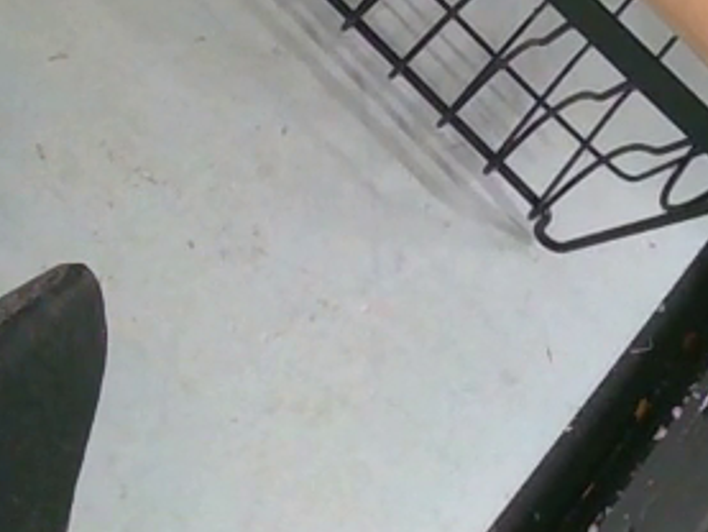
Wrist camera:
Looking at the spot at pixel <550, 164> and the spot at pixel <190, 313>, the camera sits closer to the spot at pixel <190, 313>.
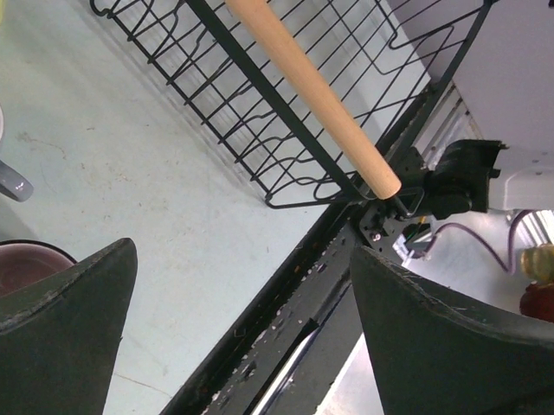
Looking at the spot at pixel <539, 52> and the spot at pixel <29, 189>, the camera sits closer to the spot at pixel <29, 189>.
